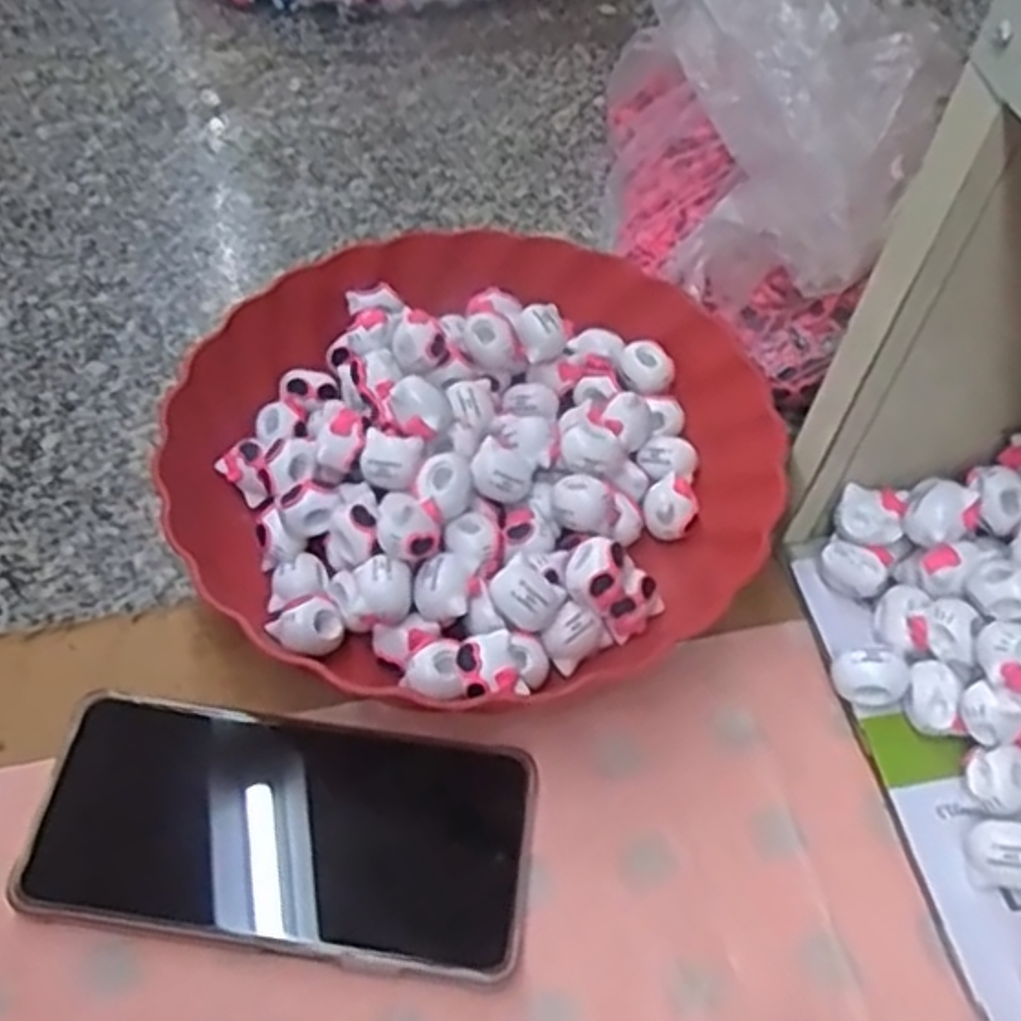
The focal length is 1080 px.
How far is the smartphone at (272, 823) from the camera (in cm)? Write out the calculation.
Opposite edges: (43, 802), (527, 874)
Real size across the view ≈ 16.6 cm
Apparent size = √((527 - 43)² + (874 - 802)²) = 489 px
Distance = focal length × real size / apparent size = 1080 × 16.6 / 489 = 36.7 cm
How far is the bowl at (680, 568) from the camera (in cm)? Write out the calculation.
Opposite edges: (153, 468), (786, 468)
Real size across the view ≈ 26.7 cm
Apparent size = 786 - 153 = 633 px
Distance = focal length × real size / apparent size = 1080 × 26.7 / 633 = 45.6 cm
